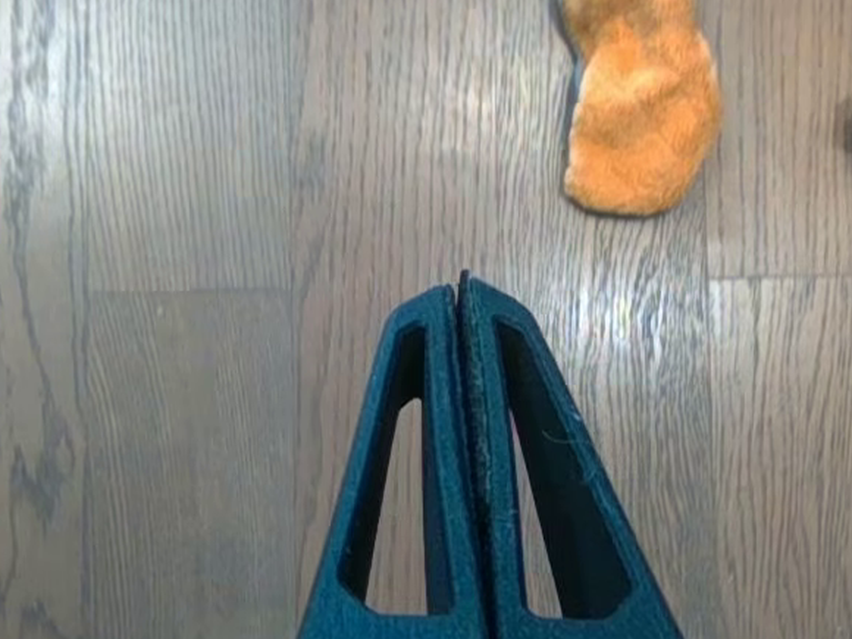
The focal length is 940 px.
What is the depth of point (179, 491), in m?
0.58
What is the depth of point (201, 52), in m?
0.59
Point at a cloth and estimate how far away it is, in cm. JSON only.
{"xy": [648, 109], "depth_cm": 54.5}
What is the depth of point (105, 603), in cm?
57.8
